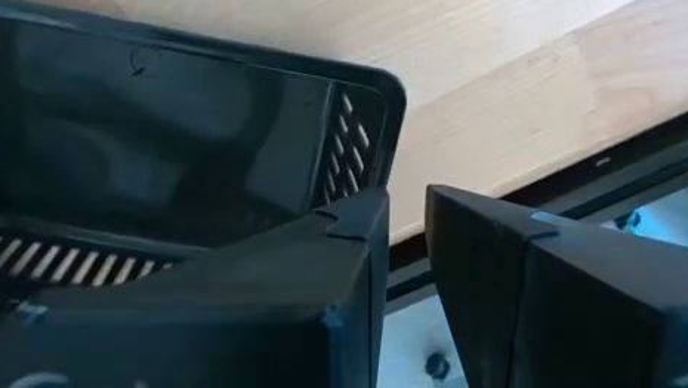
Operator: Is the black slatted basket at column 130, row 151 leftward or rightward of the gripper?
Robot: left
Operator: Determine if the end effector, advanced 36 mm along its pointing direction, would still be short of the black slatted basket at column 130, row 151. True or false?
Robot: true
